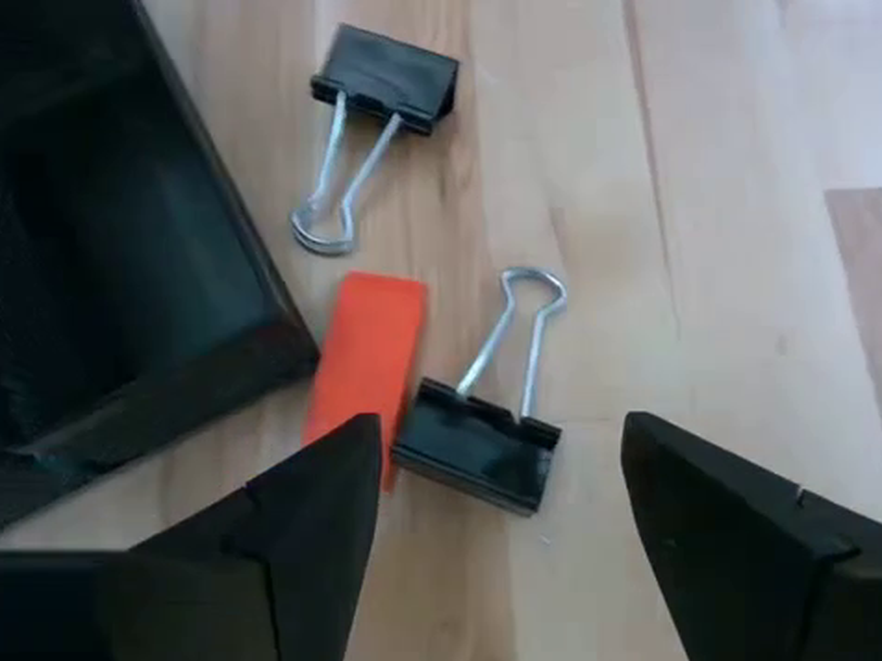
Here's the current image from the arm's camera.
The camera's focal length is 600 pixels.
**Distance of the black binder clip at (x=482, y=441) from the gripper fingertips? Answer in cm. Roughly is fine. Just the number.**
2

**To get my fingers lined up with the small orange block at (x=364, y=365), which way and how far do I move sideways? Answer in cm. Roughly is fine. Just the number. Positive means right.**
-3

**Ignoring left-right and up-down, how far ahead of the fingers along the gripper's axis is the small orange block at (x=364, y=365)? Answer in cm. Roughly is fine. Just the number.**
3

